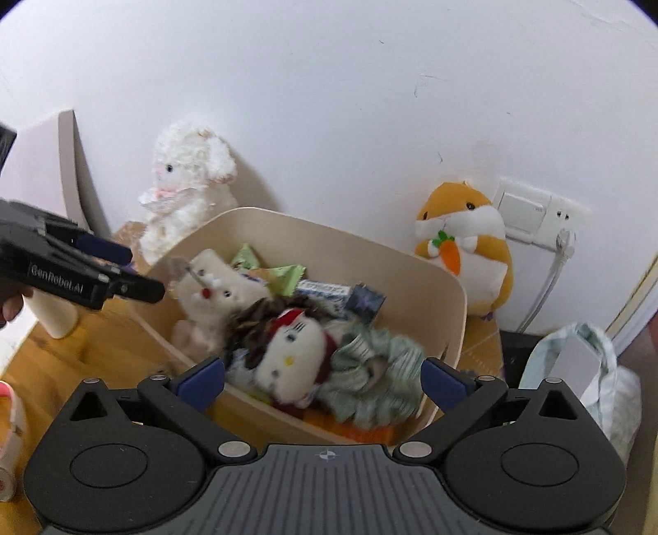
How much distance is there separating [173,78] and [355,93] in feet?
0.941

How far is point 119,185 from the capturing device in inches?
16.62

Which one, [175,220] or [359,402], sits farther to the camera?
[175,220]

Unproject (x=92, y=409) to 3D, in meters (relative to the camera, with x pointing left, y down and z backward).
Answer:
(0.073, 0.036, -0.065)

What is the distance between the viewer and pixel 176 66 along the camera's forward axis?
0.326 meters

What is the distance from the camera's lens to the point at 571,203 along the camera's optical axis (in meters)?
0.288

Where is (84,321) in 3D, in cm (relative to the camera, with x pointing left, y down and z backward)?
(39.6, 5.1, -35.9)

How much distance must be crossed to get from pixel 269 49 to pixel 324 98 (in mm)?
109

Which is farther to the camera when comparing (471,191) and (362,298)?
(471,191)

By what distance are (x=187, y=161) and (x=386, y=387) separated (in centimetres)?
41.8

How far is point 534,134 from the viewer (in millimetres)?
271

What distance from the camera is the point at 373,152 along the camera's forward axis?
1.209 ft

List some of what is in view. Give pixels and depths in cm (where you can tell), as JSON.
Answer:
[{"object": "pale cloth bag", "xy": [584, 371]}, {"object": "dark box", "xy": [366, 301], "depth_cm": 21.9}, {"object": "wall socket", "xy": [535, 218], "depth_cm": 32.2}, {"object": "blue-and-white box", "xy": [325, 290]}, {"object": "orange hamster plush", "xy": [469, 247]}, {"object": "white cat plush", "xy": [292, 350], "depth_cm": 21.3}]

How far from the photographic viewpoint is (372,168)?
38.1cm

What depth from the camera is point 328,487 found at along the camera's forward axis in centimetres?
4.6

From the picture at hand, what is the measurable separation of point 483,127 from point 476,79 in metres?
0.062

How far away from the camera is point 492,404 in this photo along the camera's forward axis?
0.071 metres
